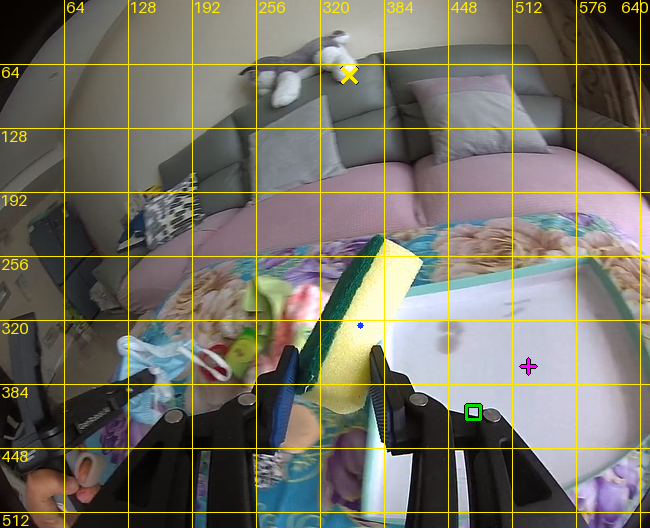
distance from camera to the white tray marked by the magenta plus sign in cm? 17.0 cm
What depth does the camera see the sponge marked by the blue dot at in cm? 11.2 cm
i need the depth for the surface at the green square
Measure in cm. 16.9 cm
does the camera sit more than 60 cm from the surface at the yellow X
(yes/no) Yes
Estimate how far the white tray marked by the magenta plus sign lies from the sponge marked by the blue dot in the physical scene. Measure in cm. 19.1 cm
